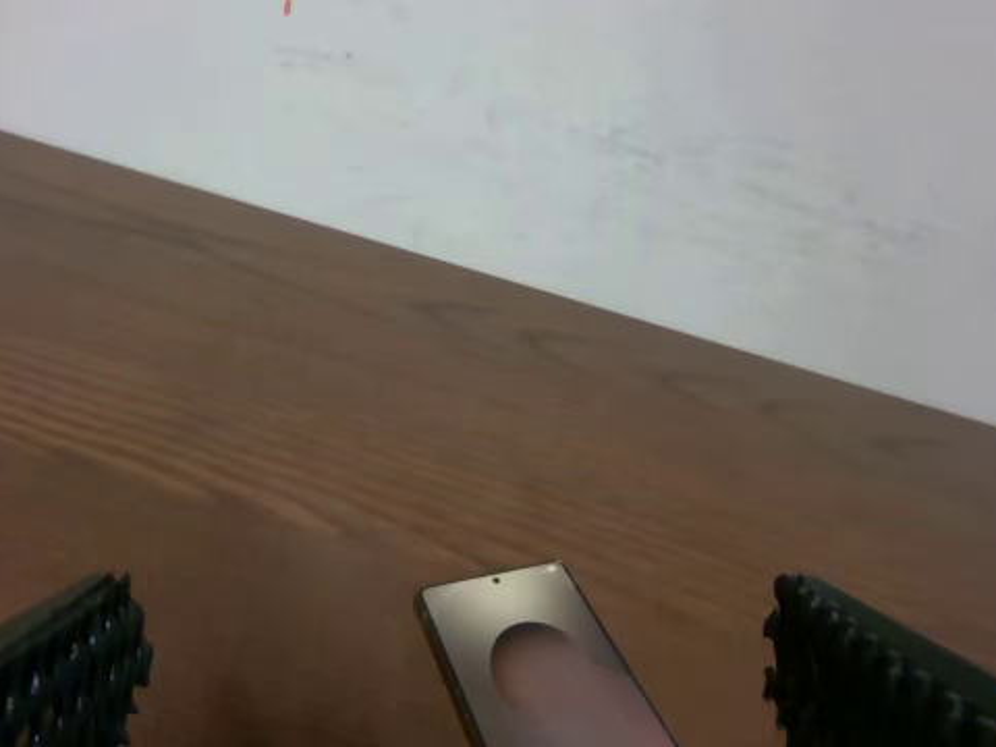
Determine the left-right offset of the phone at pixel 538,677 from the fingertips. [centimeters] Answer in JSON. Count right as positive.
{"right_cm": 2.8}
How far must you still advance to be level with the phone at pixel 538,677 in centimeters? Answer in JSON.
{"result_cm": 11.7}
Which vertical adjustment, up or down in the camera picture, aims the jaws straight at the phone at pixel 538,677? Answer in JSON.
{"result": "down"}
